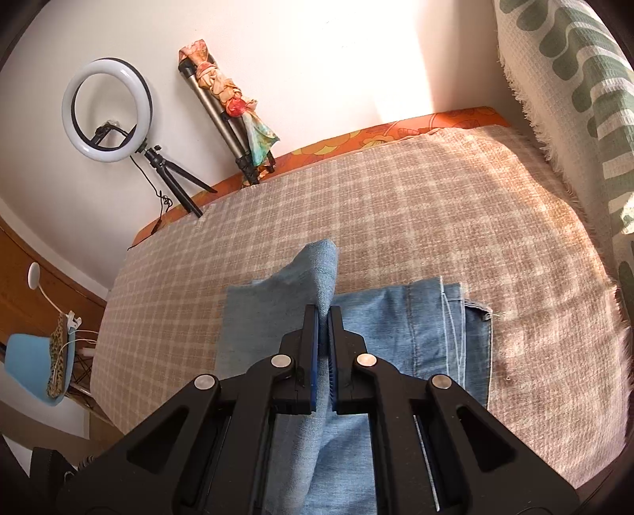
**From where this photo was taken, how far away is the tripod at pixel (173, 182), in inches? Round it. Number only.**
18

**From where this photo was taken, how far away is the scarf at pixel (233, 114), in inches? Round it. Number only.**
14

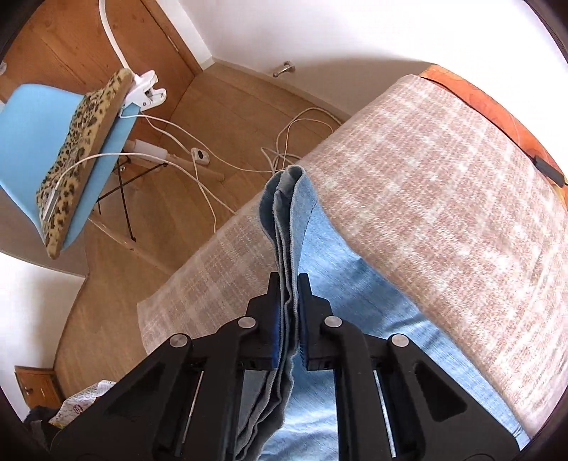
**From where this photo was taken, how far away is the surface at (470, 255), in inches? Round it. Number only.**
6

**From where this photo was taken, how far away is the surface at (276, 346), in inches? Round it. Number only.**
3

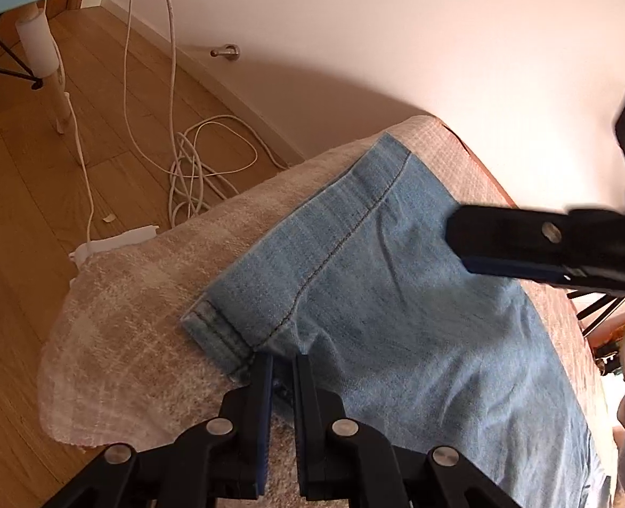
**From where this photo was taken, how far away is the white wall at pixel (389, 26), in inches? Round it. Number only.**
21

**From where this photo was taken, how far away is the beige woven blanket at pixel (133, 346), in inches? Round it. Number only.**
4

